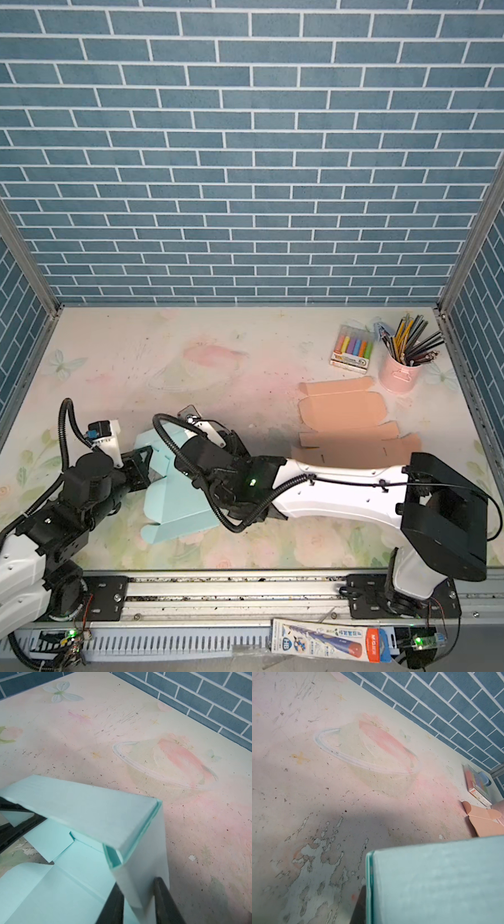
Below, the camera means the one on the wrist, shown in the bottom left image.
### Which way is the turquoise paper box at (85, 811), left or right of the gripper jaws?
left

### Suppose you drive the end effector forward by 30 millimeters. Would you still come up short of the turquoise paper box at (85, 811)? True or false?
false

